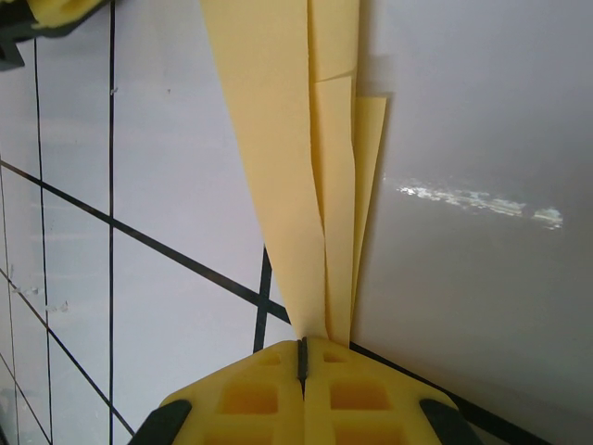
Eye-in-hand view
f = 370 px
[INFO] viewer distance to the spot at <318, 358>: 0.079 metres.
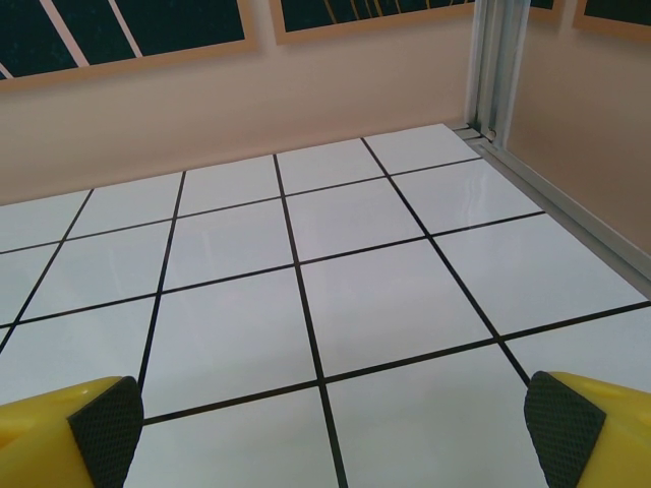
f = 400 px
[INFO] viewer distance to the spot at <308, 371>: 0.219 metres.
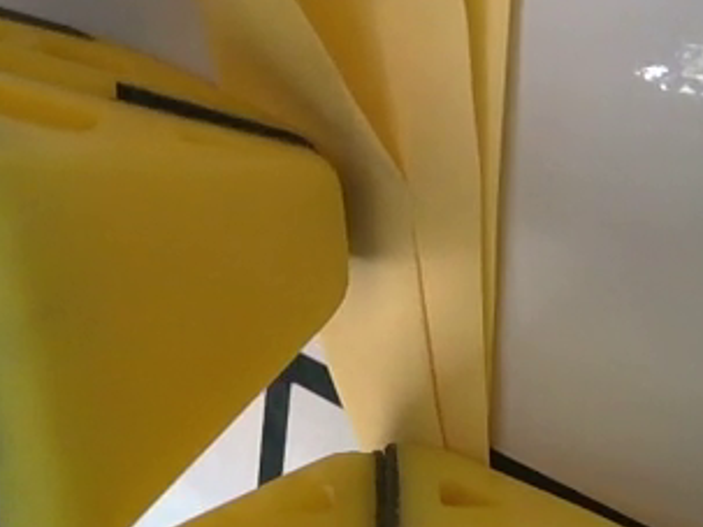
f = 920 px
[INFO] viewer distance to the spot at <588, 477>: 0.085 metres.
